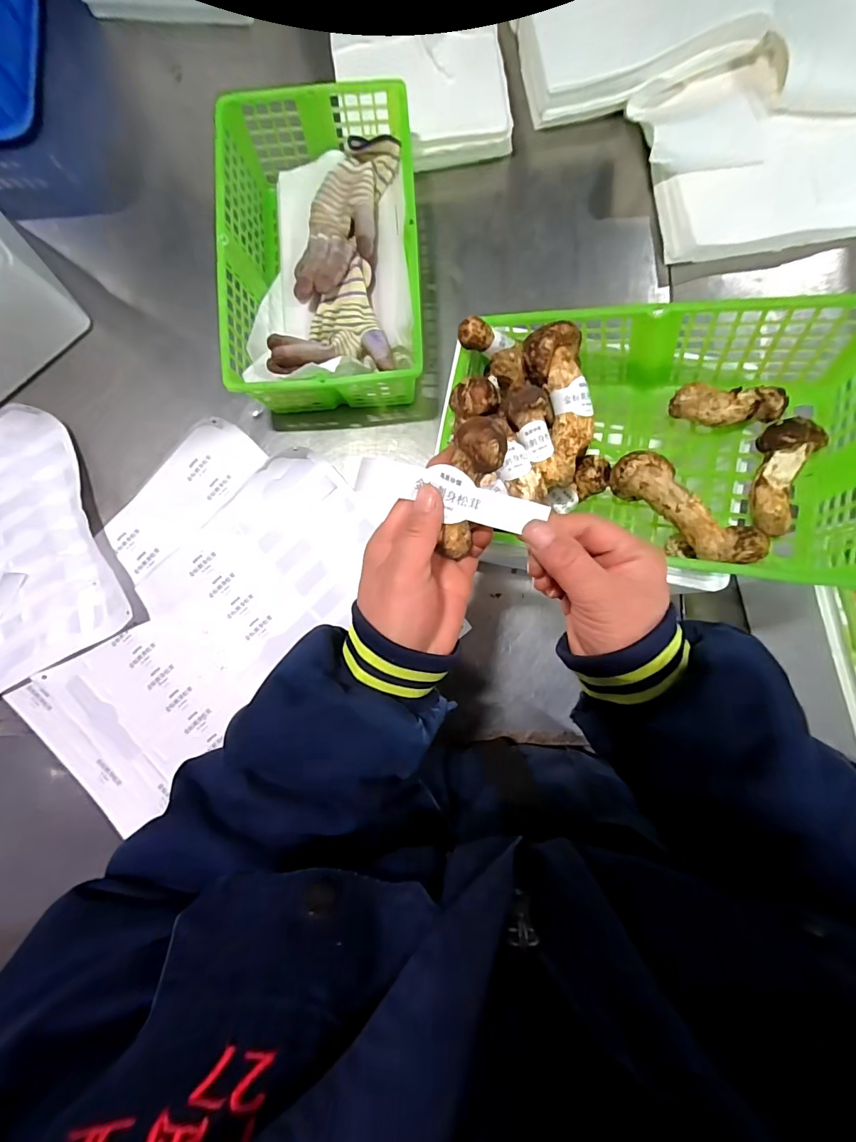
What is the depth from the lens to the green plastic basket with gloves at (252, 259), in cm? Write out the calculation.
Edges: (309, 85), (324, 411)
True span across the view ~ 40.2 cm
Span in pixels = sqrt((324 - 309)**2 + (411 - 85)**2) = 326 px
Focal length ~ 450 px
Distance = focal length * true span / span in pixels = 450 * 40.2 / 326 = 55.5 cm
